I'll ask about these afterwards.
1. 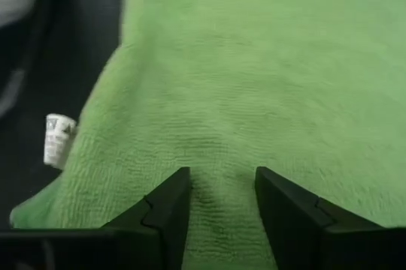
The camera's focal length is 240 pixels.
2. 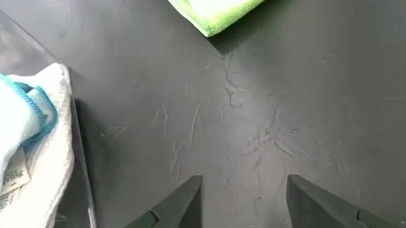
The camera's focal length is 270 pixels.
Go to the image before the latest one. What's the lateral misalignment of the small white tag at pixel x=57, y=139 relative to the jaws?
Looks like 8.1 cm to the left.

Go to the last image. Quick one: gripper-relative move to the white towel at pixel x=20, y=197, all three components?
16.3 cm to the left, 5.3 cm down and 8.0 cm forward in the gripper frame.

